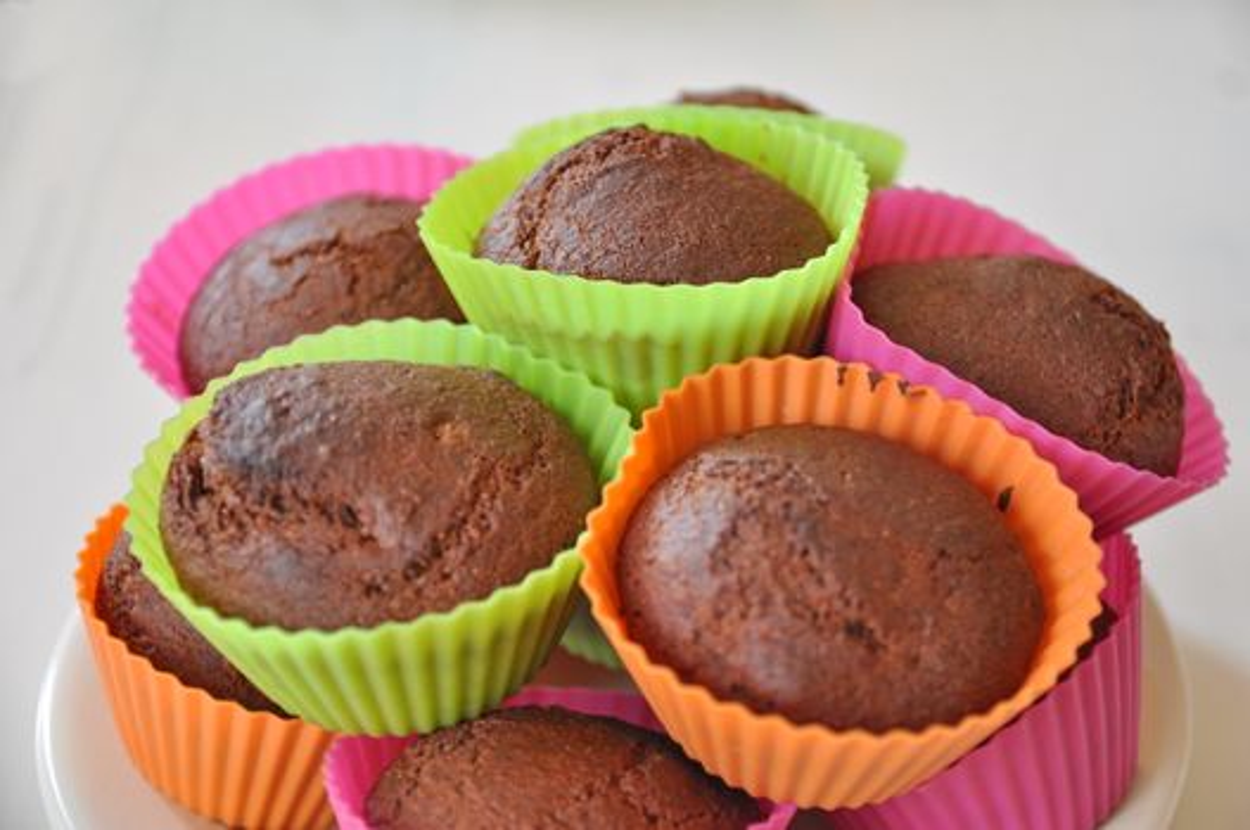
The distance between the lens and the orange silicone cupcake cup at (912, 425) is 32.0 centimeters.
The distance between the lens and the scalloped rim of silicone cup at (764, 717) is 28.3 centimeters.
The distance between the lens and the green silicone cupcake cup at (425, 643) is 29.9 centimeters.
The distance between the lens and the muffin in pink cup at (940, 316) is 34.3 centimeters.
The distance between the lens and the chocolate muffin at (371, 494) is 30.3 centimeters.
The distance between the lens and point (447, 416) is 31.5 centimeters.
